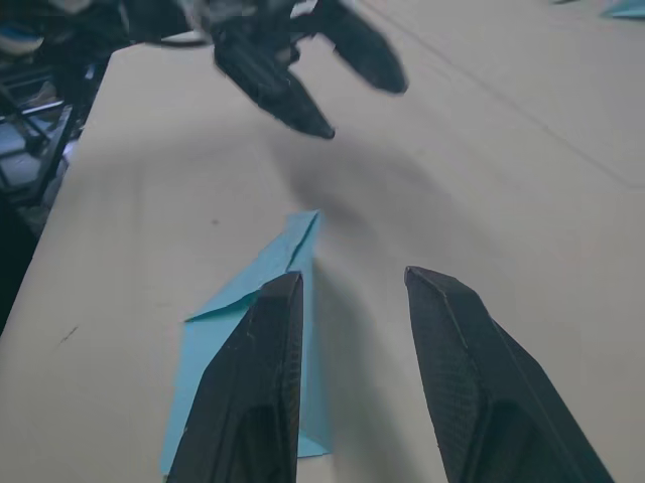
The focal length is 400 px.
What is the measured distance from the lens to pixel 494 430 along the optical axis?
0.060m

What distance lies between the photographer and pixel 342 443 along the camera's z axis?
0.498 ft

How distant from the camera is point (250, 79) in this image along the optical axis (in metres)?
0.192

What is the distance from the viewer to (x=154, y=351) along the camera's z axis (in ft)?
0.644

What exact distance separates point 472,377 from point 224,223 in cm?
21.3

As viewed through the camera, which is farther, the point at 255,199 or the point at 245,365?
the point at 255,199

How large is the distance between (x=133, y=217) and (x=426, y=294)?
0.246 meters

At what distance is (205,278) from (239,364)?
0.548ft

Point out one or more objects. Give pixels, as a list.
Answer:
- paper (242, 291)

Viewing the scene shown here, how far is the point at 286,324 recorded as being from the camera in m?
0.072

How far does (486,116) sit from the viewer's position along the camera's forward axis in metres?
0.298

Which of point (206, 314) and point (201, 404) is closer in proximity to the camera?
point (201, 404)

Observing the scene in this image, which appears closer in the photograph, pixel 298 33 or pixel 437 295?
pixel 437 295

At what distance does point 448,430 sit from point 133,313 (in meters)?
0.192

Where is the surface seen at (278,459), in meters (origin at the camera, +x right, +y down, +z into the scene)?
(-0.007, 0.036, 0.064)

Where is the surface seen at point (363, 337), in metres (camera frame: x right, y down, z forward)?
(0.019, 0.046, 0.182)

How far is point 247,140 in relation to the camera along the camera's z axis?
316 mm

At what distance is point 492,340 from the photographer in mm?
67
